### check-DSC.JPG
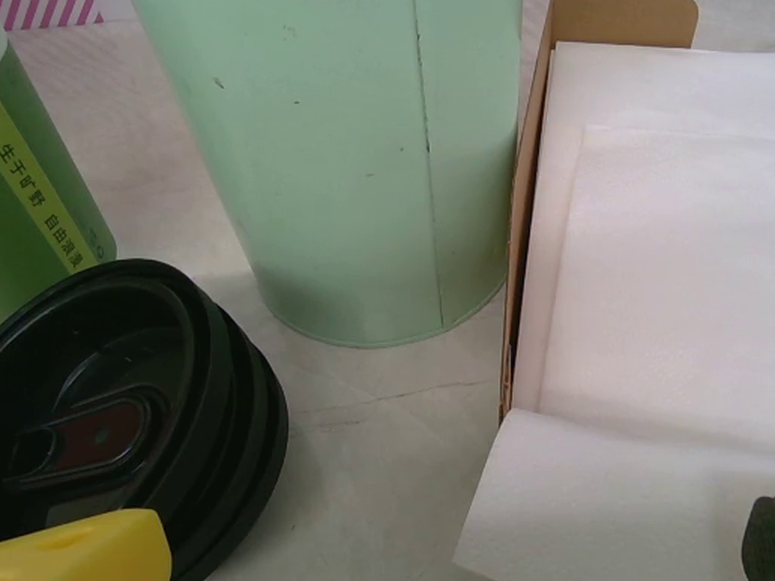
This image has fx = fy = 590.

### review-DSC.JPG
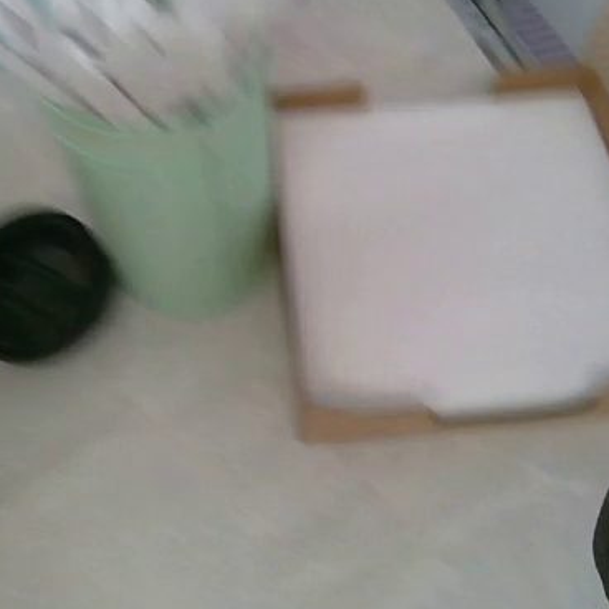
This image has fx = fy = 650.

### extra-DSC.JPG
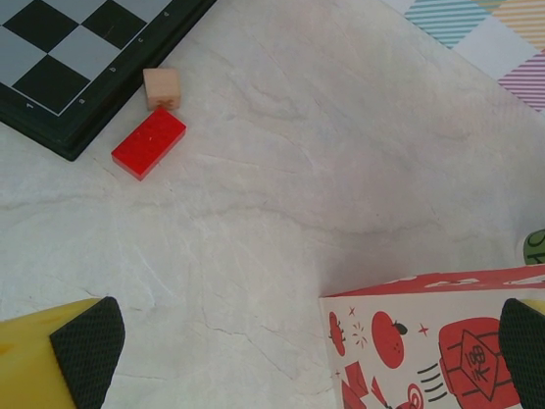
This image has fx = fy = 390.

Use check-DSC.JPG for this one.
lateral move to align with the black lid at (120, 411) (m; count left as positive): +0.09
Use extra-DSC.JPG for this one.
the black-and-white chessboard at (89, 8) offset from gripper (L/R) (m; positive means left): +0.20
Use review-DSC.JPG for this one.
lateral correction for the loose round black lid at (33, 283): left
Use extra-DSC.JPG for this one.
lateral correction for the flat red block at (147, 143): left
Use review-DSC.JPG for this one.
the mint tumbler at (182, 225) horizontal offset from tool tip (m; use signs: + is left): +0.05
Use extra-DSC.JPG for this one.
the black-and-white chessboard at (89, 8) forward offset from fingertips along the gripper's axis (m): 0.31
